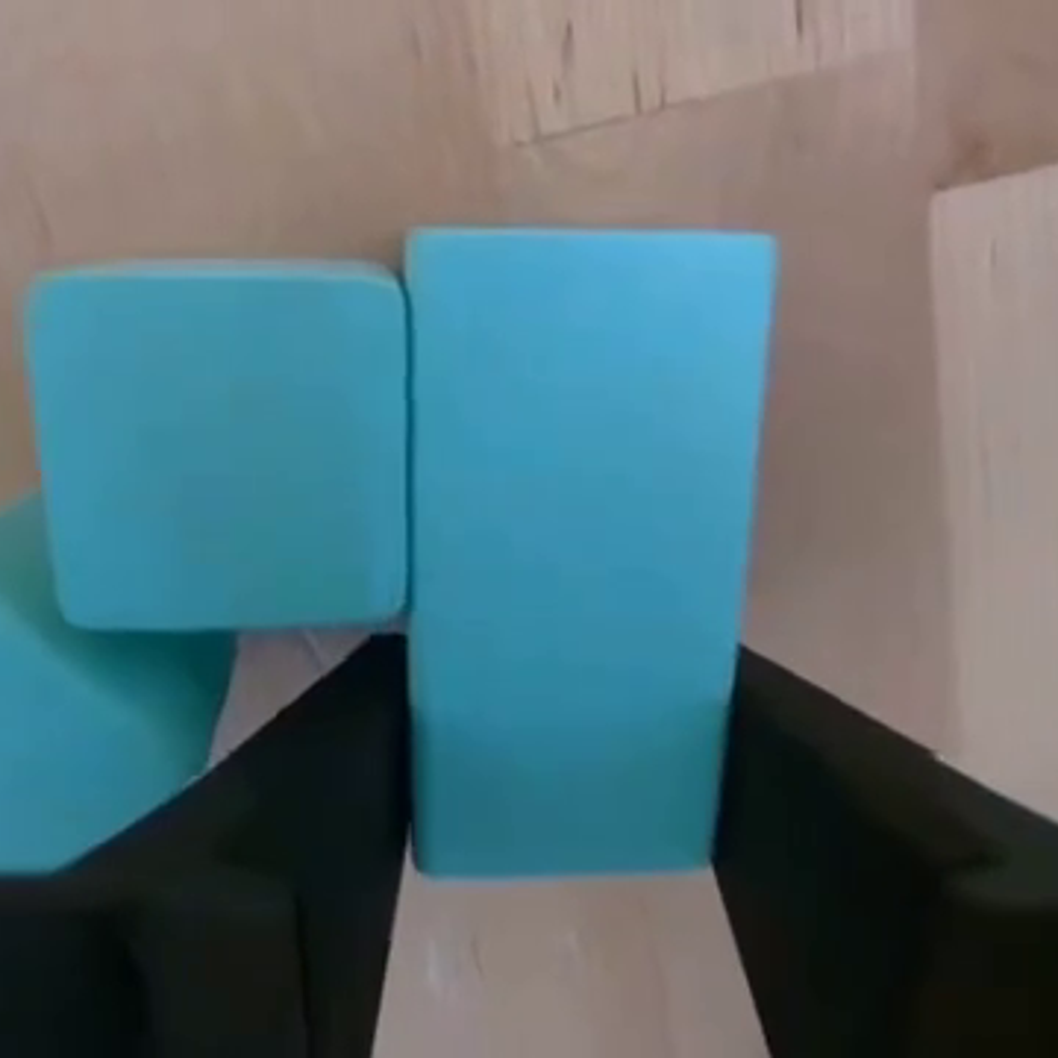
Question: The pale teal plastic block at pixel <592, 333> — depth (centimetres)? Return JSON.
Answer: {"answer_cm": 7.8}

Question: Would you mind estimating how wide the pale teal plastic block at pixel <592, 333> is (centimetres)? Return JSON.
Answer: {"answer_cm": 3.0}

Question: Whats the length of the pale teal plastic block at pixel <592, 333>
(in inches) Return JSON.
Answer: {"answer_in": 2.3}

